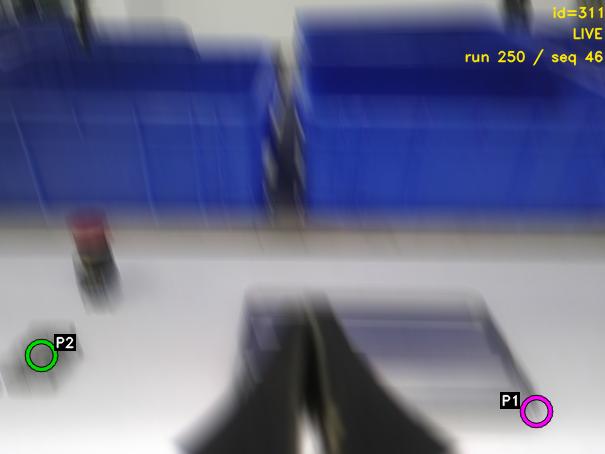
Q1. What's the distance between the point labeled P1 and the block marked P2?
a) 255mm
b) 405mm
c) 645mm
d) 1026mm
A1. b)

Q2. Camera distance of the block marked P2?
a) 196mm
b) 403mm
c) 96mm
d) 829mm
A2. b)

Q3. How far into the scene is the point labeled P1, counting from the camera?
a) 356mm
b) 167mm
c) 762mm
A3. a)

